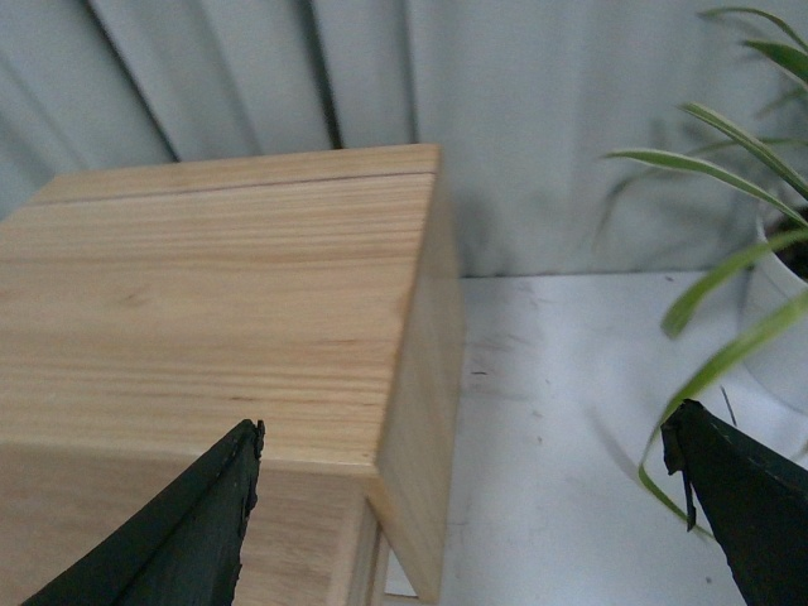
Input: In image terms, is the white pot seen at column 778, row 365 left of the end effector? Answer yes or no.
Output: No.
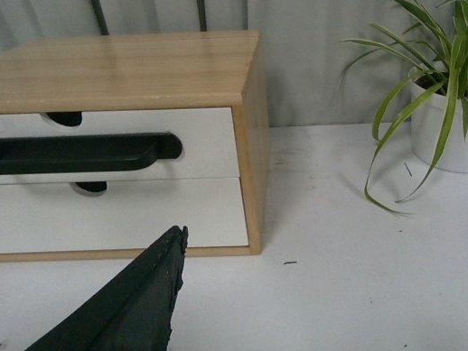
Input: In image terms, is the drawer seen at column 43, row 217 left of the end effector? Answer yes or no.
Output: Yes.
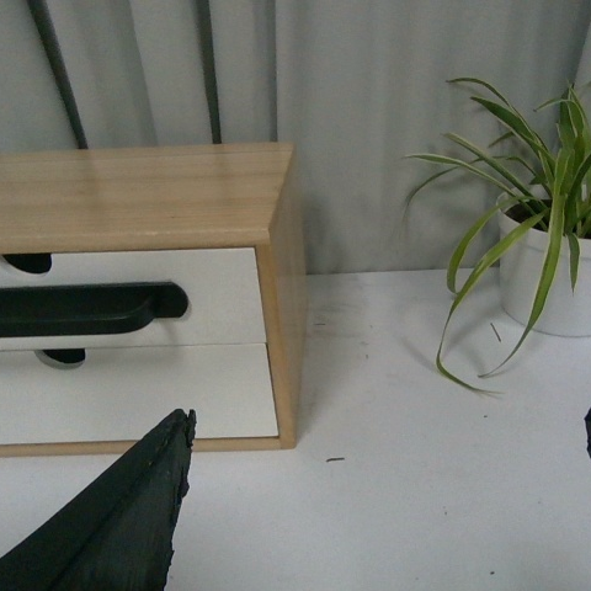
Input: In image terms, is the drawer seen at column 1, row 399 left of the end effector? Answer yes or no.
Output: Yes.
